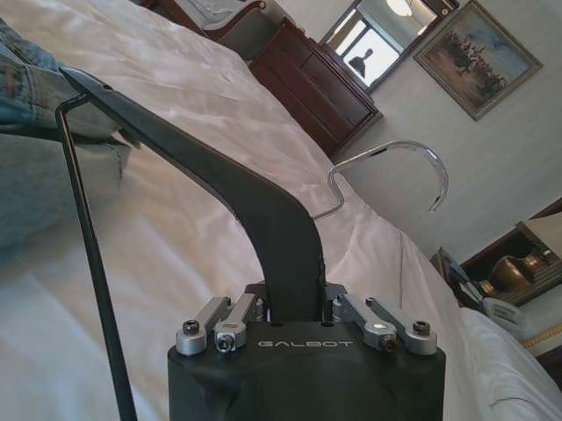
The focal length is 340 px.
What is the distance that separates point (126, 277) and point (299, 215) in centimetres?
29.0

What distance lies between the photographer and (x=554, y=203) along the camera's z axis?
2.843 metres

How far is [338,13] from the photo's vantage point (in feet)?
10.525

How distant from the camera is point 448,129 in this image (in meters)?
3.084

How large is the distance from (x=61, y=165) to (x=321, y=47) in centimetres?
334.3

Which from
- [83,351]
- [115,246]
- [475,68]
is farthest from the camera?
[475,68]

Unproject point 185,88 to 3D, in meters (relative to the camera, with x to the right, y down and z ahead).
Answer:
(-0.239, -0.327, 0.896)

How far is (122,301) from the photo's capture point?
37.4 cm

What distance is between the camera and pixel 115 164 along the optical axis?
0.441 metres

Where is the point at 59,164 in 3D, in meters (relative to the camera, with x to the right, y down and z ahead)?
(-0.225, -0.050, 0.351)

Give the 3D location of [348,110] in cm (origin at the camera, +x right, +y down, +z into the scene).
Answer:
(60.2, -87.1, 290.7)

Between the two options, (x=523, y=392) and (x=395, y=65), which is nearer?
(x=523, y=392)

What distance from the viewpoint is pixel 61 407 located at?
27.7 cm

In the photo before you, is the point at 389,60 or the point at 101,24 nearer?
the point at 101,24

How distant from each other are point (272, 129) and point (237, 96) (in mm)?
168

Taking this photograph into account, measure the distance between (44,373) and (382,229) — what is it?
1127 mm

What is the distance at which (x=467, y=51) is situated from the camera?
2.902 meters

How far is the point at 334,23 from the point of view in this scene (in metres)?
3.235

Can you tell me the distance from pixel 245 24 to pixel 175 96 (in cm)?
246.6

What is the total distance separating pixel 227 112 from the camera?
1.036m

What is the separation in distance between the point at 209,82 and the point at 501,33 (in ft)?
9.483

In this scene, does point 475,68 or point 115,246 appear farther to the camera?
point 475,68

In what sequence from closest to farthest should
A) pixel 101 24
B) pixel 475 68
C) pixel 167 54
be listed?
pixel 101 24
pixel 167 54
pixel 475 68
